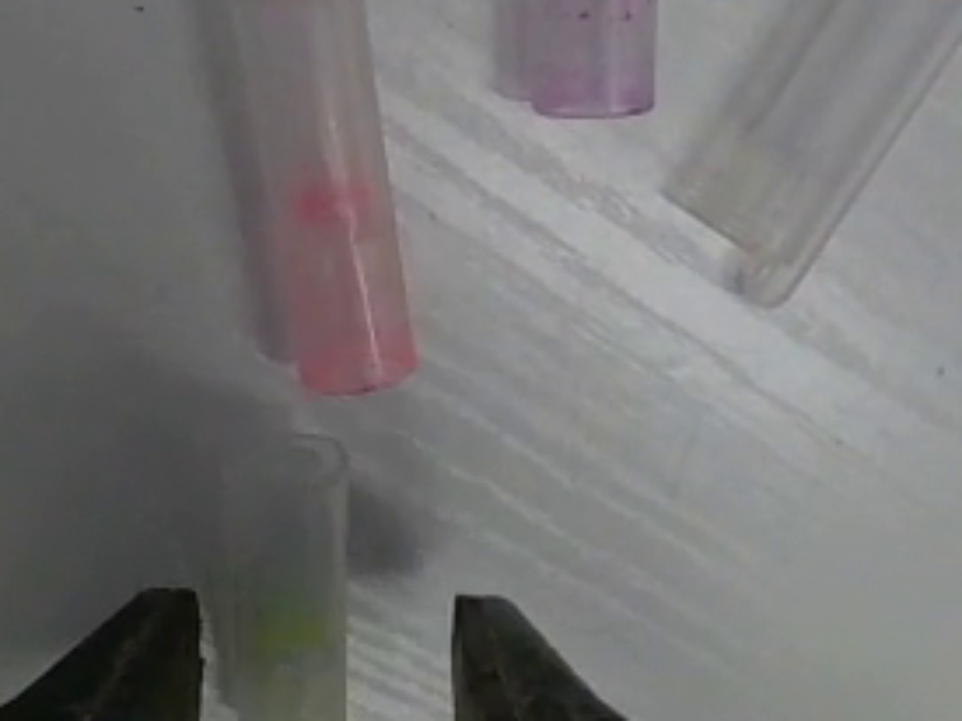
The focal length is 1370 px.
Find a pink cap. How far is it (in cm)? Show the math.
Position in the image: (302, 33)
Edge pixels: (269, 195), (387, 178)
Apparent size = √((387 - 269)² + (195 - 178)²) = 119 px
Actual size ≈ 1.2 cm
Depth = focal length · actual size / apparent size = 1370 · 1.2 / 119 = 13.8 cm
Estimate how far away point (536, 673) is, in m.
0.12
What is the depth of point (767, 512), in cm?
16.6
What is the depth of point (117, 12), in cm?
12.7
